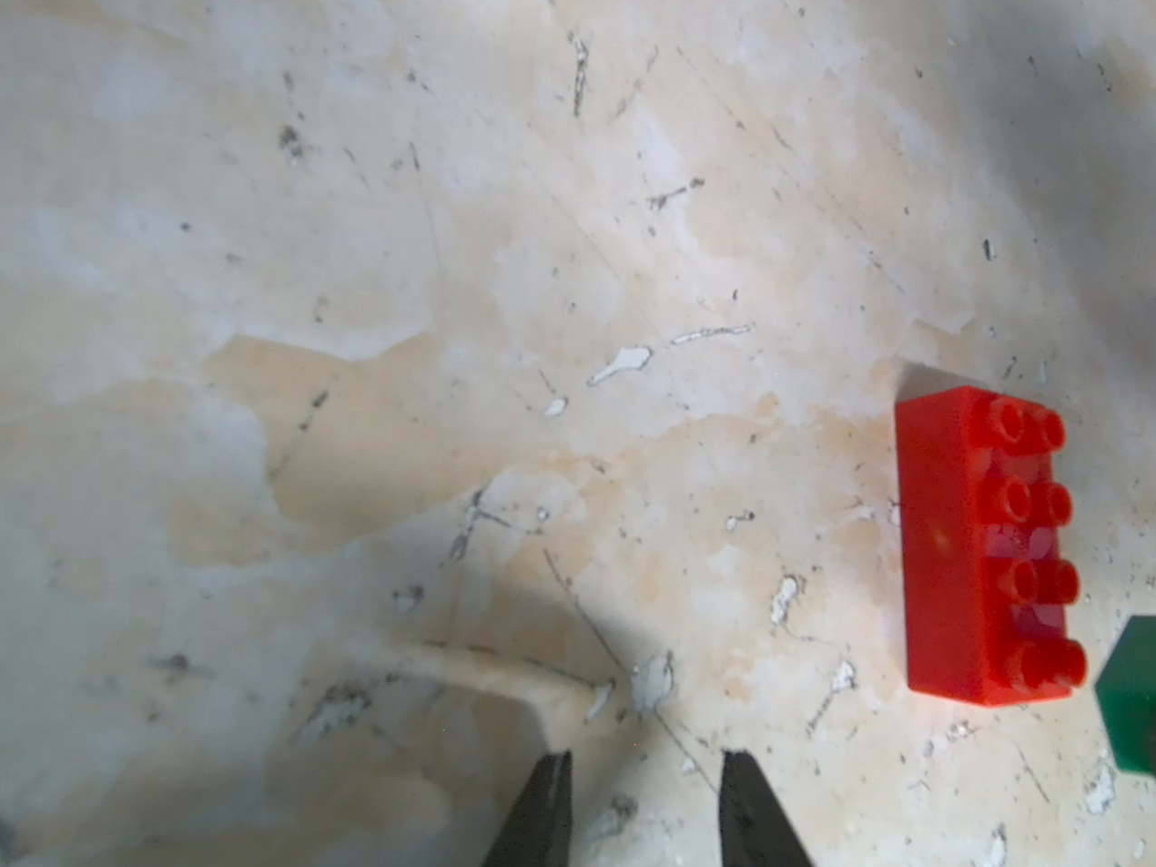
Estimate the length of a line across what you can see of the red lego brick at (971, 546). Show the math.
Physical span ~ 3.3 cm
Opposite edges: (903, 550), (1058, 543)
Span in the image = sqrt((1058 - 903)**2 + (550 - 543)**2) = 155 px
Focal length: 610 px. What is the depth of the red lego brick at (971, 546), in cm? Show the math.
Distance = focal length * physical span / span in the image = 610 * 3.3 / 155 = 13.0 cm
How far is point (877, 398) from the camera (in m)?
0.150
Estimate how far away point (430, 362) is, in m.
0.100
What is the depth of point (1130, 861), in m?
0.171
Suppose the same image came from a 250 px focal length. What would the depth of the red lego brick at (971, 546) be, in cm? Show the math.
Distance = focal length * physical span / span in the image = 250 * 3.3 / 155 = 5.3 cm
